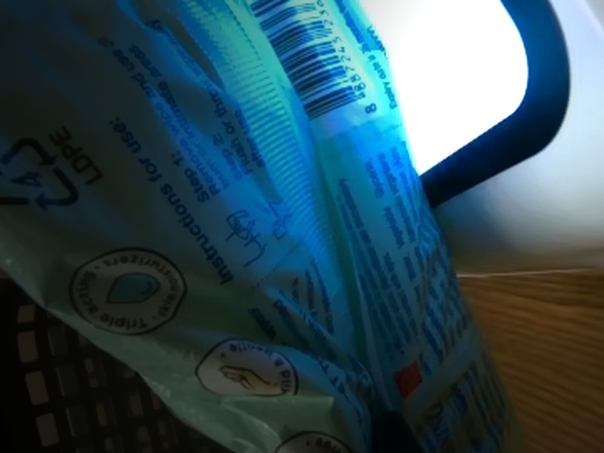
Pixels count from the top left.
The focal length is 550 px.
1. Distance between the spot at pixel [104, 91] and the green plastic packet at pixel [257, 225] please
Roughly 2.8 cm.
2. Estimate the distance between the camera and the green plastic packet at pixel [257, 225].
Roughly 8.1 cm.
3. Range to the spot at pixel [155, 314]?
It's about 7.6 cm away.
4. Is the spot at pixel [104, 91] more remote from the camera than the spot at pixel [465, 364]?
no
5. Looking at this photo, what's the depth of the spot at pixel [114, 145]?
Somewhere near 7.7 cm.
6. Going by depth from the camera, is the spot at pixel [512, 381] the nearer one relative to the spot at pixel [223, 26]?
no
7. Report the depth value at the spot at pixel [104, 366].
51.2 cm.
